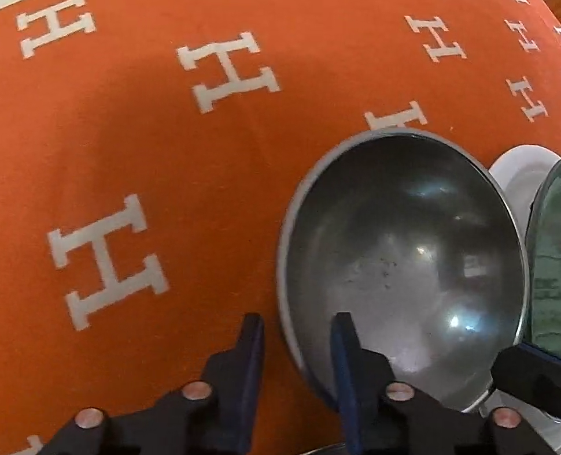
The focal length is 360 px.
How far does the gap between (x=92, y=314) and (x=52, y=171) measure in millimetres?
68

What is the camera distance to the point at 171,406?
72 millimetres

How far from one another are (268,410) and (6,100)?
20.1 centimetres

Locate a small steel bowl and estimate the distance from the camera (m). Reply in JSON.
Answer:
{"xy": [403, 271], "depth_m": 0.146}

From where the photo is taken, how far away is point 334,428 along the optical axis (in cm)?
14.6

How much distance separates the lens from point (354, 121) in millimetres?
186

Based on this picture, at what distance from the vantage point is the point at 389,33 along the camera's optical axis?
21.4 cm

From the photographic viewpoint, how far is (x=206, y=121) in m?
0.16

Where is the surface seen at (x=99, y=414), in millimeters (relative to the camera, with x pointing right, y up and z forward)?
(-42, -43, 66)

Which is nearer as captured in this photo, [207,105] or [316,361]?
[316,361]

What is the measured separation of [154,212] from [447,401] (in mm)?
144

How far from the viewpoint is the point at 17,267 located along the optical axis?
0.12 metres

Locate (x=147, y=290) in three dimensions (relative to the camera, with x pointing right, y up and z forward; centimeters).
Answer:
(-5.5, -2.6, 13.9)

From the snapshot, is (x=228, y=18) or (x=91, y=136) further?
(x=228, y=18)

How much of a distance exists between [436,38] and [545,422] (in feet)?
0.94

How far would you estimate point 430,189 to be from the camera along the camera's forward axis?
0.472 feet

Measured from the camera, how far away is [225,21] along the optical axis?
180 mm

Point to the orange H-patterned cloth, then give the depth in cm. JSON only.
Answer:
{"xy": [91, 103], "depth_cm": 14.9}

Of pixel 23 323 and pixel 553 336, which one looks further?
pixel 553 336
